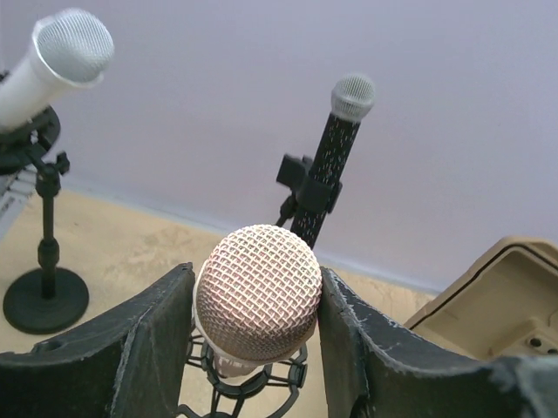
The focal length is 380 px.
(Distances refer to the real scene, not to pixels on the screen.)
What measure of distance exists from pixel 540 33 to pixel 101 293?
78.1cm

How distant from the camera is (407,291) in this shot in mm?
929

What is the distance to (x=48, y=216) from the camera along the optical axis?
1.393ft

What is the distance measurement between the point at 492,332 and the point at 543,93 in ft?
1.293

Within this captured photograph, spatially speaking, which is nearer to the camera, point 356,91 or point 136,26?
point 356,91

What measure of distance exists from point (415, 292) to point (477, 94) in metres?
0.515

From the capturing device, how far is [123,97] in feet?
2.009

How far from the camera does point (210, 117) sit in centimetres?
64.0

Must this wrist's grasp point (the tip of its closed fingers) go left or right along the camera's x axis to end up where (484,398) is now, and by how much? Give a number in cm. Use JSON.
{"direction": "right", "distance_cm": 2.9}

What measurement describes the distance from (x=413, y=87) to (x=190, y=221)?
1.617ft

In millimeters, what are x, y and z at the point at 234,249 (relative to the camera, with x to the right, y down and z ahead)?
(-15, 14, 125)

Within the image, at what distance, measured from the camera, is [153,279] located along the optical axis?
655 millimetres

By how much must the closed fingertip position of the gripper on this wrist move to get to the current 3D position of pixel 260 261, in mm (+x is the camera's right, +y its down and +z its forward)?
(3, -8, -25)

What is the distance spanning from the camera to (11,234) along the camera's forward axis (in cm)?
60.1

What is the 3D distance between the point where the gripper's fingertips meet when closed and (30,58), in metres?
0.244

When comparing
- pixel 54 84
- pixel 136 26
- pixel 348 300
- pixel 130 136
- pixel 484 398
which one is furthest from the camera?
pixel 130 136

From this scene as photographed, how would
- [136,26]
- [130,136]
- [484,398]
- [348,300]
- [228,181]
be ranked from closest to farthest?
[484,398] → [348,300] → [136,26] → [130,136] → [228,181]

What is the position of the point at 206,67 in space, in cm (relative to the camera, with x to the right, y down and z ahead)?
(-11.3, -22.0, 58.0)

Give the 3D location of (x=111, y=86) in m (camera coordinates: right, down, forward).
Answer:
(-0.271, -0.197, 0.600)

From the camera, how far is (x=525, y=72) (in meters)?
0.587

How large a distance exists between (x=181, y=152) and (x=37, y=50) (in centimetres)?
43.3

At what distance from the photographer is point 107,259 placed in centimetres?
64.5

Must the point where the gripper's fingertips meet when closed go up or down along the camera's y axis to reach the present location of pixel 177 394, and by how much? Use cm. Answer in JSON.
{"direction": "down", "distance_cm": 2.9}

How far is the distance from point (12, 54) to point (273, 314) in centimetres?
65.5

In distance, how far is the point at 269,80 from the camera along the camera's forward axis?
595mm

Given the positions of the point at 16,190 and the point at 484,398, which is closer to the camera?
the point at 484,398

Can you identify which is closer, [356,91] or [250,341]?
[250,341]
